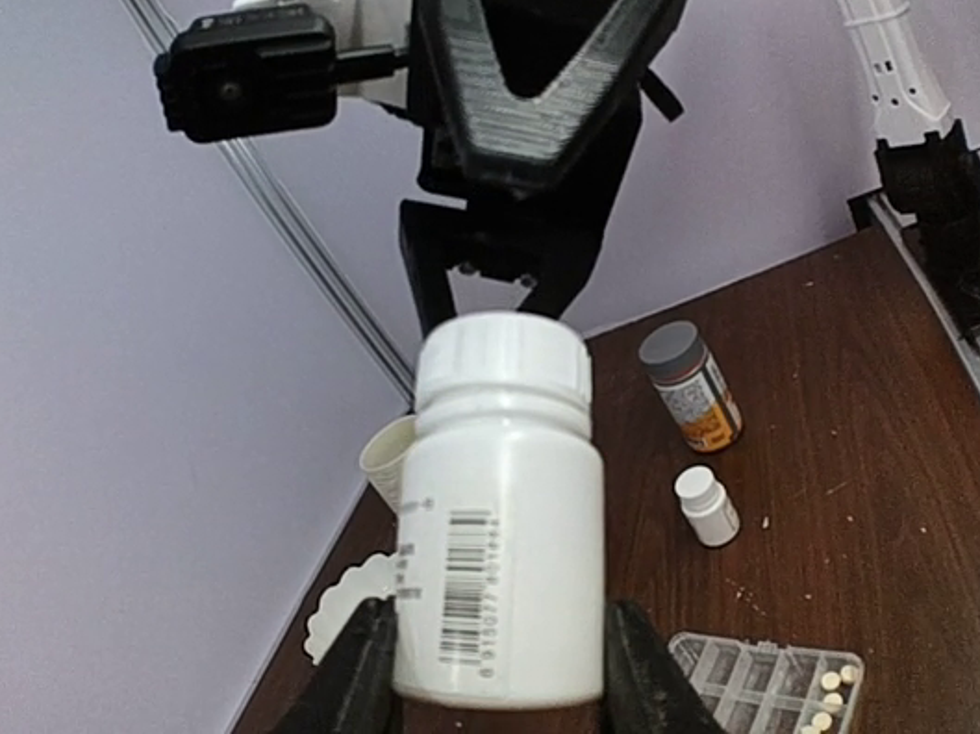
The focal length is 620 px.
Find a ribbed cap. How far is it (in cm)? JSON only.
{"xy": [508, 349], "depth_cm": 9.5}
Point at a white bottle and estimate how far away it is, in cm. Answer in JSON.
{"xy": [501, 556], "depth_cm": 7.8}
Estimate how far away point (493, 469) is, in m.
0.084
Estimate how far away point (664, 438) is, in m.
0.557
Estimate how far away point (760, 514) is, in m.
0.416
